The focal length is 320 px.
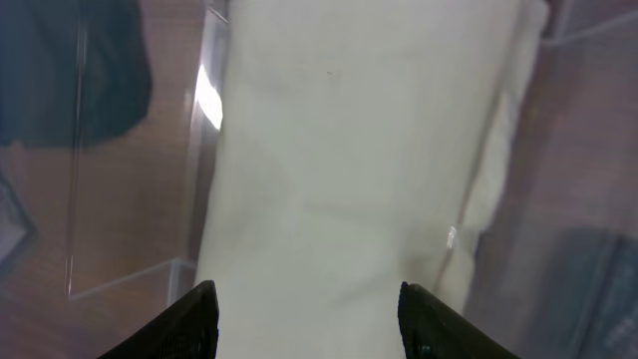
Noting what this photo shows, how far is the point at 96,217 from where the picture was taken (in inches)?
11.64

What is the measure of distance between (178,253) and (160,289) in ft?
0.133

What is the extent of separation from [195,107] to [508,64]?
228 mm

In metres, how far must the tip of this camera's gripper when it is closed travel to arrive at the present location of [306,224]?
0.152

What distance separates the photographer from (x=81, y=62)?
0.917 feet

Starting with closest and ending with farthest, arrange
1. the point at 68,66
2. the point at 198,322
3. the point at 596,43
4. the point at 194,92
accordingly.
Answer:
the point at 198,322, the point at 596,43, the point at 194,92, the point at 68,66

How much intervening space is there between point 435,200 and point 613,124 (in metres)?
0.116

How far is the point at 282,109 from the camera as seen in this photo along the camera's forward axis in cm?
24.0

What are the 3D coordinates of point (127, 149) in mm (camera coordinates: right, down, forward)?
(-165, -25, 280)

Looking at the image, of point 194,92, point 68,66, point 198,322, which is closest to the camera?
point 198,322

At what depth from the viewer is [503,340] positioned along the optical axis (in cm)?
22.6

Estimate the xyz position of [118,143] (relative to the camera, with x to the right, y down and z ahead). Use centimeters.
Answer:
(-17.3, -3.1, 28.1)

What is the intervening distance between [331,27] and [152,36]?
0.150 meters

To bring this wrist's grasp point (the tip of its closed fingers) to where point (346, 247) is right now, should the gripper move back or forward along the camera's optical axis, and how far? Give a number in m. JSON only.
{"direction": "forward", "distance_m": 0.147}

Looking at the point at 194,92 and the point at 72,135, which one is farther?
the point at 72,135

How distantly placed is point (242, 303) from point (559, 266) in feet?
0.764

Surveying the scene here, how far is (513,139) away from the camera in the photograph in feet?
0.692

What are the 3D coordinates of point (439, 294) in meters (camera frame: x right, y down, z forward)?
(0.088, 0.083, 0.230)

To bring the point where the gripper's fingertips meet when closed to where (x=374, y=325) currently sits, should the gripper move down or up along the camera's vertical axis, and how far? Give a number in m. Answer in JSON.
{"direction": "down", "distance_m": 0.076}

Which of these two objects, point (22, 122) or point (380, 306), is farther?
point (22, 122)

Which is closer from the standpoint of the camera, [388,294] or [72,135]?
[388,294]

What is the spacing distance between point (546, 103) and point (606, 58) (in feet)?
0.131

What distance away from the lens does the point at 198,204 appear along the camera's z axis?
27.0cm

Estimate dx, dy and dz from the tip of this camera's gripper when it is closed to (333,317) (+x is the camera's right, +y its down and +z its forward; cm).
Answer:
(1.4, 7.3, 15.4)

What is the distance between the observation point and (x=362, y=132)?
229 millimetres

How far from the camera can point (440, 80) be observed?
0.215 m

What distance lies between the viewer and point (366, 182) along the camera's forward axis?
0.232m
